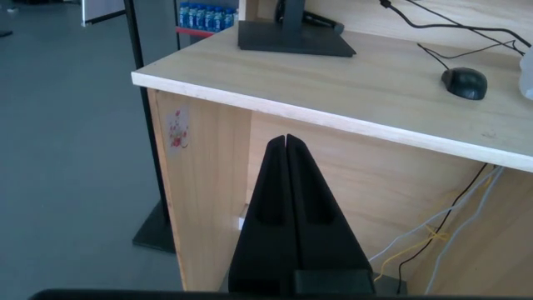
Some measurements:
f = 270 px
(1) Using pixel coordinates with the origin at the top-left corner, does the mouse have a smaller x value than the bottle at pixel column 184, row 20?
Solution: No.
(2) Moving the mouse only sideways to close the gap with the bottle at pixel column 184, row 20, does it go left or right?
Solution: Left.
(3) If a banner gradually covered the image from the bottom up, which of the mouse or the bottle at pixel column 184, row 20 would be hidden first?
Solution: The mouse.
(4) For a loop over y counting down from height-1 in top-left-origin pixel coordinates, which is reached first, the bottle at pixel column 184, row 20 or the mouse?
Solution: The mouse.
